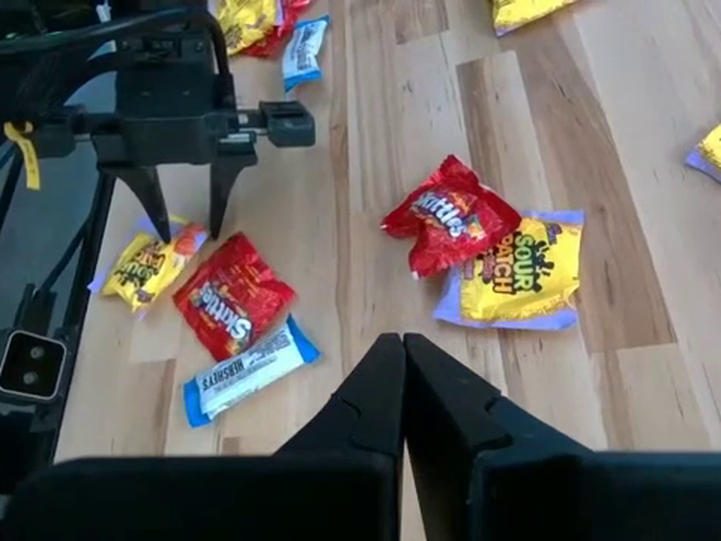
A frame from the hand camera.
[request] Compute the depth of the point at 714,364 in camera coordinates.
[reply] Approximately 9.4 inches.
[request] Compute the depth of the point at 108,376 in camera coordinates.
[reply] Approximately 14.1 inches.
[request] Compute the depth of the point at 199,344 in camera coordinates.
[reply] Approximately 13.5 inches.
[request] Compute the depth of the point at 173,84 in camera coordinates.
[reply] Approximately 10.7 inches.
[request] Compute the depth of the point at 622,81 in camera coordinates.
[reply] Approximately 12.5 inches.
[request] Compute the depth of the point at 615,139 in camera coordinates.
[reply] Approximately 12.0 inches.
